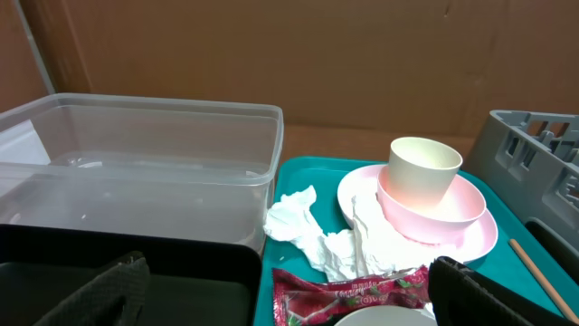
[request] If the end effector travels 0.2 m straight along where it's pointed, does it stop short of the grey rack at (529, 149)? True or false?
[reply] True.
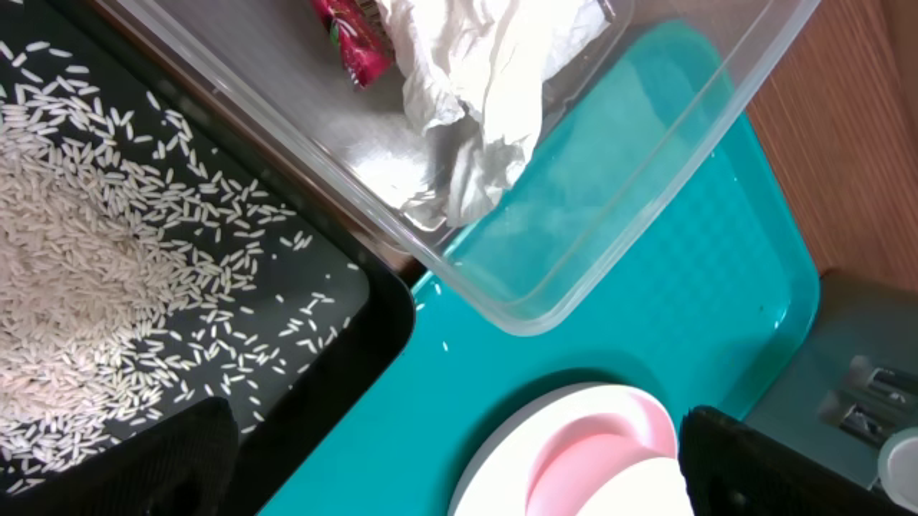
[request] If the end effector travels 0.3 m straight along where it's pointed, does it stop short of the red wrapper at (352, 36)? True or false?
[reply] False.
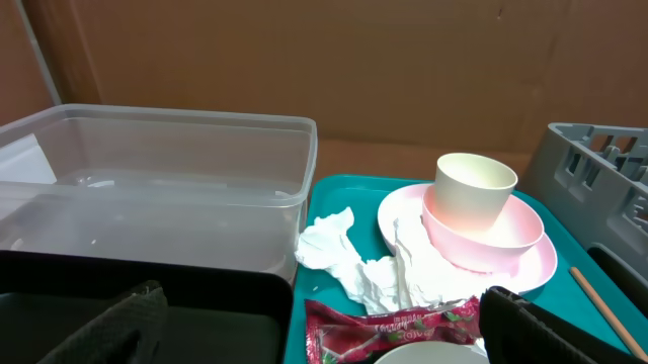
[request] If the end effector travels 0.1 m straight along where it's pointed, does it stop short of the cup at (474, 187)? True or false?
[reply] True.
